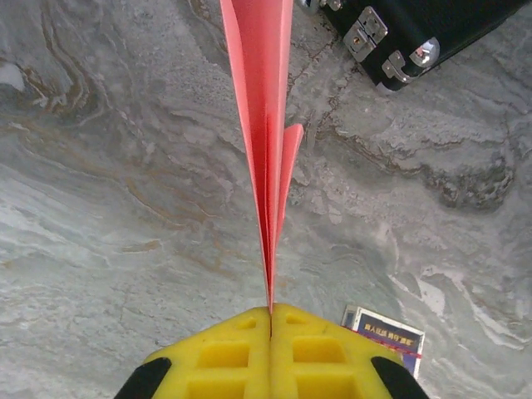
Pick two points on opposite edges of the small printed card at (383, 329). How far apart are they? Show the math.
True size ≈ 6.4 cm
Edge pixels: (349, 305), (421, 356)
Apparent size = √((421 - 349)² + (356 - 305)²) = 88 px
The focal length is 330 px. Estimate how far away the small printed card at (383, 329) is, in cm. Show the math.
Depth = focal length × true size / apparent size = 330 × 6.4 / 88 = 24.0 cm
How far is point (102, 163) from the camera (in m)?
0.225
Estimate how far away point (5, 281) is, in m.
0.195
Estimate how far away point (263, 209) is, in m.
0.084
